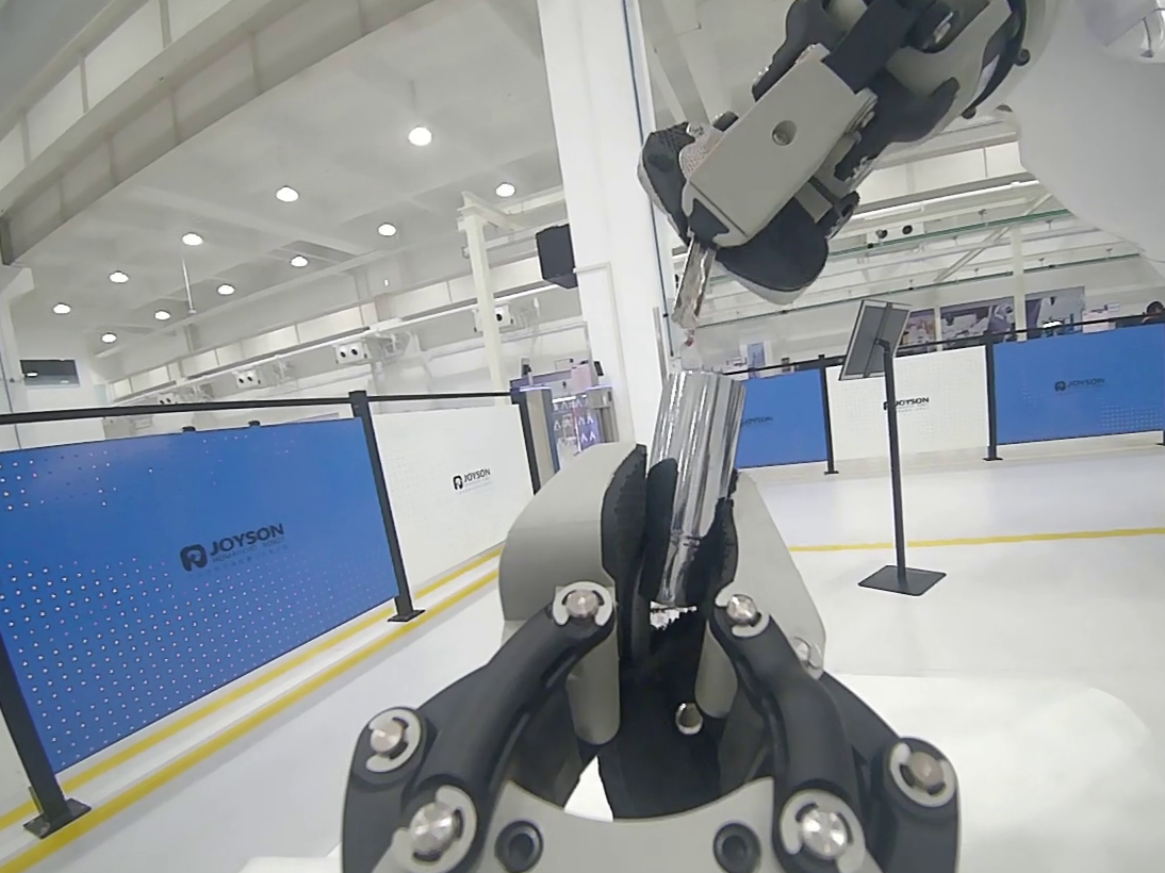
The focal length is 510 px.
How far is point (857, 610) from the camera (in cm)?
210.4
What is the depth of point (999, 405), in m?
4.42
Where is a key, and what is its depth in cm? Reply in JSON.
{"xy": [690, 287], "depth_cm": 12.9}
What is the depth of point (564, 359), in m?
5.68
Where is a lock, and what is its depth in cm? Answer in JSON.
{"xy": [690, 483], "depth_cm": 11.2}
